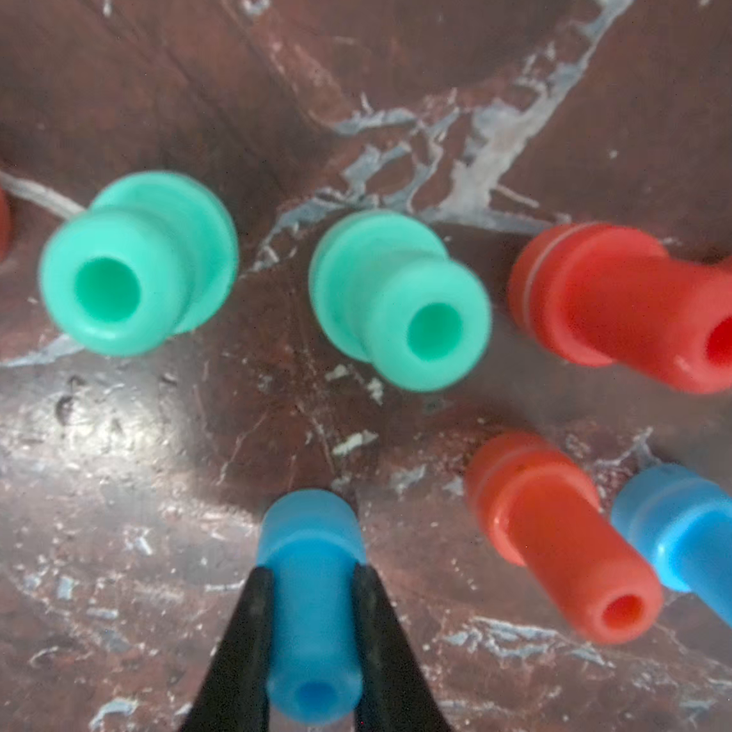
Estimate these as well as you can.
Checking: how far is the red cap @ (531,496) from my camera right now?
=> That's 9.4 cm.
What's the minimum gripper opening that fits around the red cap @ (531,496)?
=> About 1.9 cm, judging by the image.
